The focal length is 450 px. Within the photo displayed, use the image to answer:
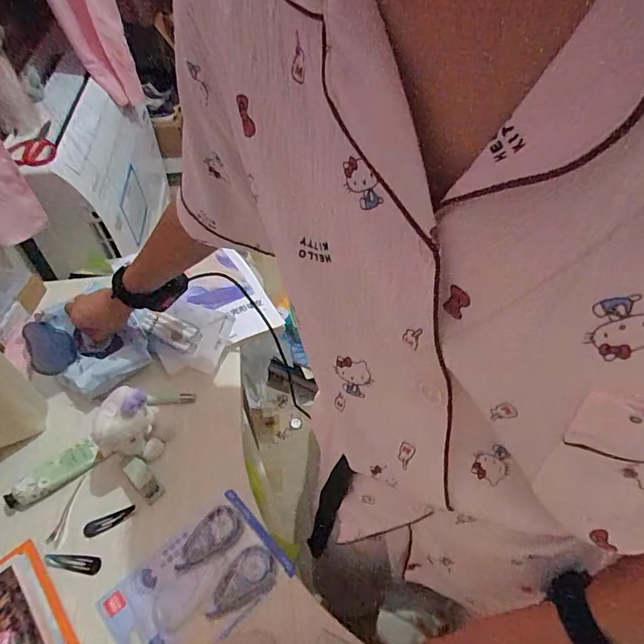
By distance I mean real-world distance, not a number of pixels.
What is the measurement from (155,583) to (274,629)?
15.1cm

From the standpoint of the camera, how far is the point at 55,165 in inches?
36.35

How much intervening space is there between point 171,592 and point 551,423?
1.634 ft

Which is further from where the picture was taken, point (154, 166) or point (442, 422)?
point (154, 166)

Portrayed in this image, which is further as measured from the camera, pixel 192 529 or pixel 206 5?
pixel 192 529

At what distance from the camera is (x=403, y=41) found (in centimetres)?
17.1

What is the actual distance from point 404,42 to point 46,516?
0.651 metres

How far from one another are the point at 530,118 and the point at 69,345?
2.403ft

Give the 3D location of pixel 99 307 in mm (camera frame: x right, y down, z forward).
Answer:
(-352, -22, 712)

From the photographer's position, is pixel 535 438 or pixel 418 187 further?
pixel 535 438

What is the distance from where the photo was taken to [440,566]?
0.394m

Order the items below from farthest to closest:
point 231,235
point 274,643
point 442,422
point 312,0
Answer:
1. point 274,643
2. point 231,235
3. point 442,422
4. point 312,0

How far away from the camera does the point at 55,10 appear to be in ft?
3.508

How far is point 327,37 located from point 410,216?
0.079m

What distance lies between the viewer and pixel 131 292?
59.3 cm

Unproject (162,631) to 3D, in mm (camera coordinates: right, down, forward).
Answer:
(-175, 340, 496)

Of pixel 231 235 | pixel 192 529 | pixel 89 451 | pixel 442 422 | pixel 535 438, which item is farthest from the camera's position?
pixel 89 451

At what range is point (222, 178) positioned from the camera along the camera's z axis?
36.5cm

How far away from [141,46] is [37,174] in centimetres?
83.3

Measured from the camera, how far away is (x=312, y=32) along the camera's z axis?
0.667ft

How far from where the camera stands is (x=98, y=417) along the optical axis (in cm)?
55.3

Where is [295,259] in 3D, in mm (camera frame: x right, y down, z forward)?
(-15, -36, 262)

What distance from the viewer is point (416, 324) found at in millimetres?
221
